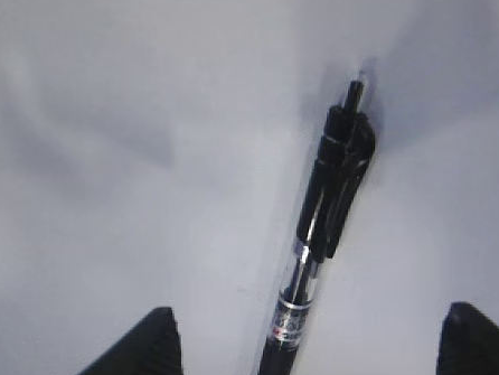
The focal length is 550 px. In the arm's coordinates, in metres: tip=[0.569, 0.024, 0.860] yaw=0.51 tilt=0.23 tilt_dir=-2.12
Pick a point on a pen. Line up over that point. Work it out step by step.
Pen: at (347, 143)
Spot straight below the gripper: (337, 199)
Error right in the picture ≈ 0.002 m
Error up in the picture ≈ 0.018 m
Picture right, in the arm's axes = (cos(yaw), sin(yaw)) = (cos(0.51), sin(0.51)) = (0.873, 0.488)
Picture up, in the arm's axes = (-sin(yaw), cos(yaw)) = (-0.488, 0.873)
Move = error right × picture right + error up × picture up = 0.002 × (0.873, 0.488) + 0.018 × (-0.488, 0.873) = (-0.007, 0.017) m
New position = tip + move = (0.569, 0.024) + (-0.007, 0.017) = (0.562, 0.041) m
Length of the move = √((-0.007)² + 0.017²) = 0.018 m
Lined up already (within 0.02 m)? 0.018 < 0.02, so yes
